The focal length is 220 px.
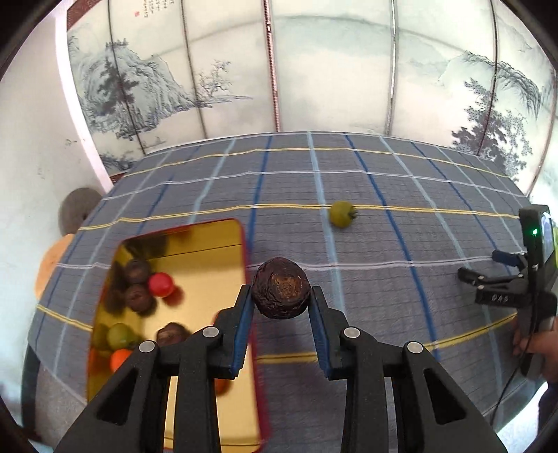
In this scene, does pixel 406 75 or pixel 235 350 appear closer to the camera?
pixel 235 350

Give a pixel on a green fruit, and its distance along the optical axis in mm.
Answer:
(342, 214), 272 mm

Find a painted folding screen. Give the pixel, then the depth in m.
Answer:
[279, 69], 0.667 m

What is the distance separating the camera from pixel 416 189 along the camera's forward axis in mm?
347

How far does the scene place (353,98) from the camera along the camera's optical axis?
72.2 cm

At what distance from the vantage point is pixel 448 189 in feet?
1.138

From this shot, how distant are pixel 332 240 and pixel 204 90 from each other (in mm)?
1066

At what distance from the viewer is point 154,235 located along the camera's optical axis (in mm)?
241

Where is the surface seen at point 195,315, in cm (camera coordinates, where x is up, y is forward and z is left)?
(-8.9, 21.4, 9.4)

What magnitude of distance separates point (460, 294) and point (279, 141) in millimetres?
505

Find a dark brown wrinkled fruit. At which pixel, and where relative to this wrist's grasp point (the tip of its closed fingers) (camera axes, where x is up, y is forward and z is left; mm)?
(280,287), offset (7, -19, -1)

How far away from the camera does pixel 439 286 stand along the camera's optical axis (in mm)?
209

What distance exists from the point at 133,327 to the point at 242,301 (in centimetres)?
20.6

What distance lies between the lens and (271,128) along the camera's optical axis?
887mm

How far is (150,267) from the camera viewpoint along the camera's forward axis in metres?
0.247

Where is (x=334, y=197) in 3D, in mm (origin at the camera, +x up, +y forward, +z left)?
(61, 337, -88)

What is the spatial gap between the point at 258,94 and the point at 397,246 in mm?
860

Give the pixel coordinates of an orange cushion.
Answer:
(52,258)

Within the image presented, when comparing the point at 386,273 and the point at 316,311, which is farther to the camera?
the point at 386,273

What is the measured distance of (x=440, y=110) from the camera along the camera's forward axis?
2.013ft

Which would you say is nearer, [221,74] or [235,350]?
[235,350]
